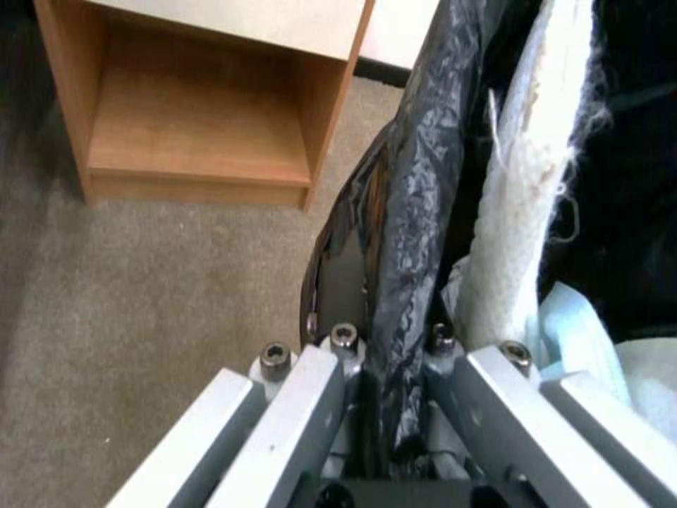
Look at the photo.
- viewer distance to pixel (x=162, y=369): 527 mm
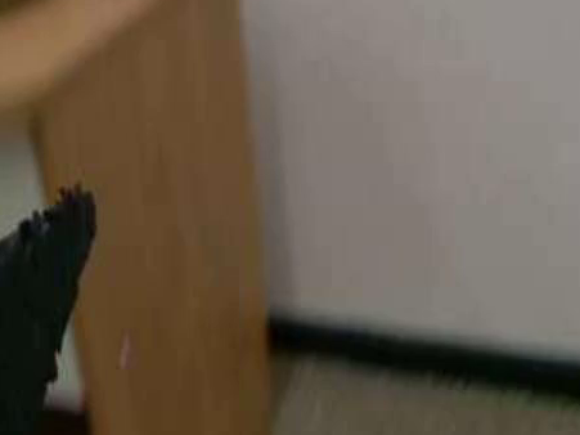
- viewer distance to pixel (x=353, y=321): 845 mm
